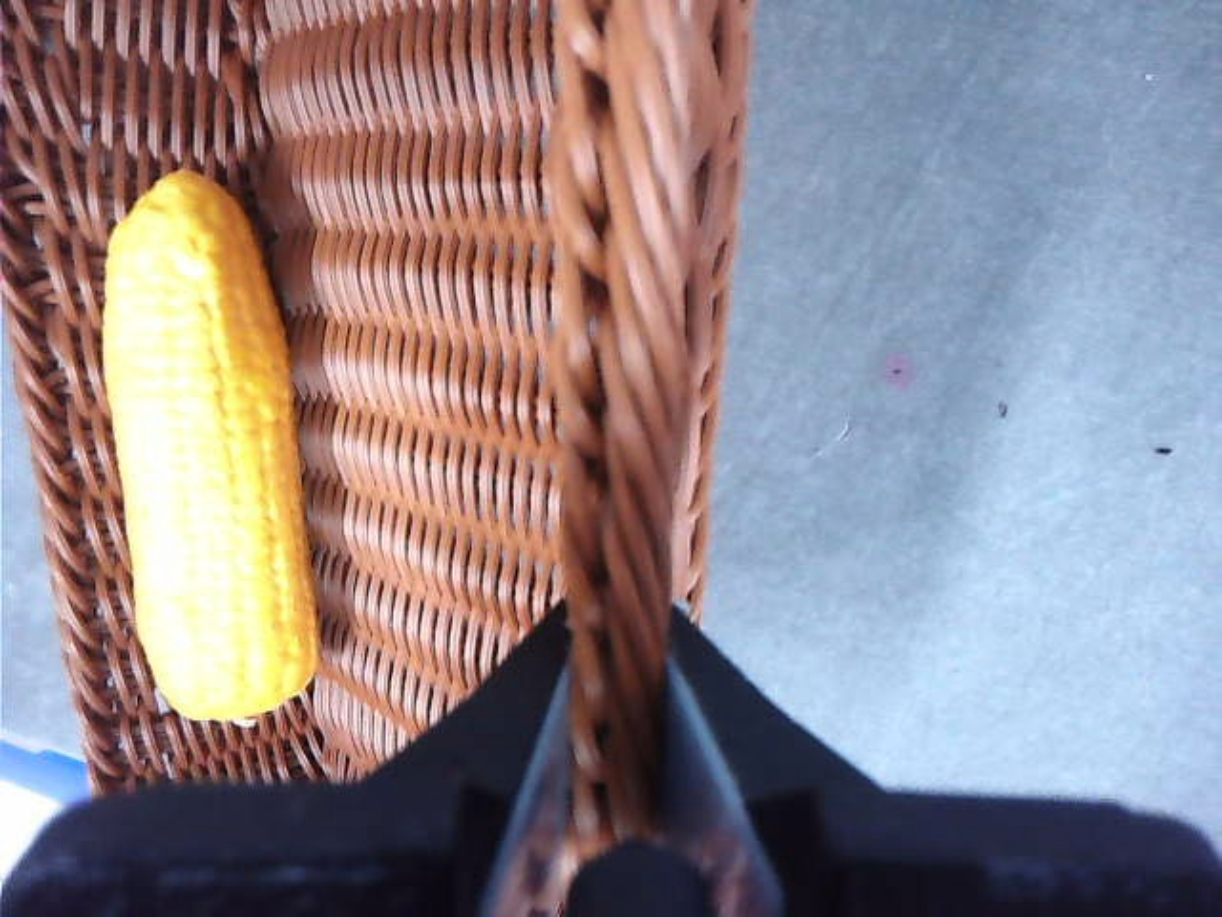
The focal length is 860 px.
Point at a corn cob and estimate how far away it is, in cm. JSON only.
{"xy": [207, 449], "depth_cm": 21.2}
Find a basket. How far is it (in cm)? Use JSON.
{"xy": [480, 325], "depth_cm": 18.9}
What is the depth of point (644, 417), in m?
0.10
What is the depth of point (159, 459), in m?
0.21
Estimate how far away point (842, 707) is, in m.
0.33
